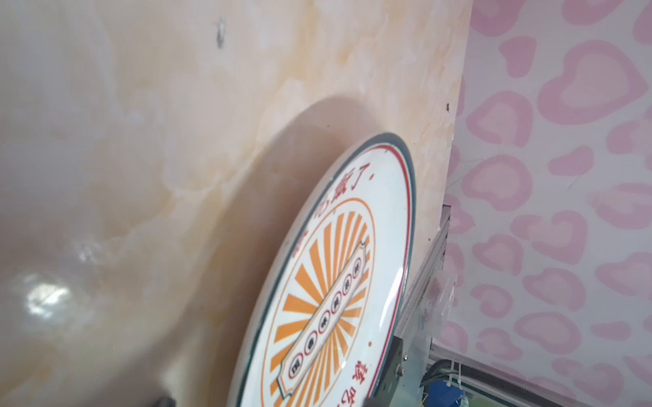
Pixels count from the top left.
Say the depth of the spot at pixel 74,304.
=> Roughly 5.8 cm
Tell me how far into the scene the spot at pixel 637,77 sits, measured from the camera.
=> Roughly 36.9 cm
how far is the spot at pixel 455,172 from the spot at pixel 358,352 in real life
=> Roughly 31.9 cm
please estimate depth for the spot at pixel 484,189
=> Roughly 47.0 cm
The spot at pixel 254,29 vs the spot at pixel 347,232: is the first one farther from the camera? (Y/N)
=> N
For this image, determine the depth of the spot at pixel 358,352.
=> Roughly 22.2 cm
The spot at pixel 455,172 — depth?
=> Roughly 47.5 cm
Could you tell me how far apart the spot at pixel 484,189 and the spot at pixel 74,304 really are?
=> Roughly 48.3 cm
